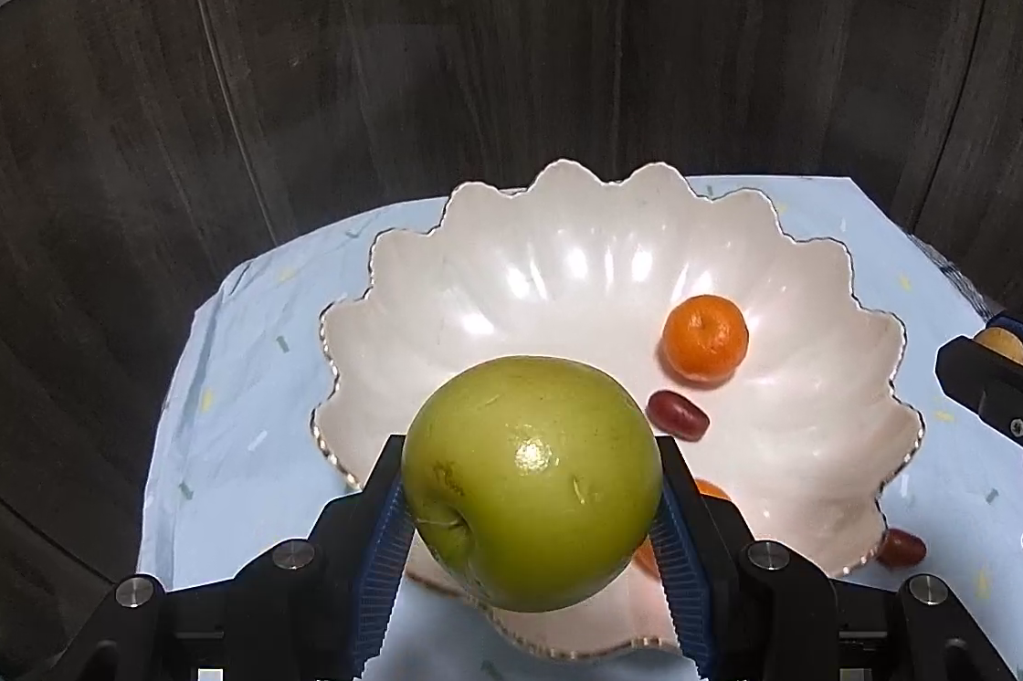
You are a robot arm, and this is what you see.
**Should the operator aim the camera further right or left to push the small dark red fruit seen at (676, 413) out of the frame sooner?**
left

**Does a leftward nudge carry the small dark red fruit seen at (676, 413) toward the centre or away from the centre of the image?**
toward the centre

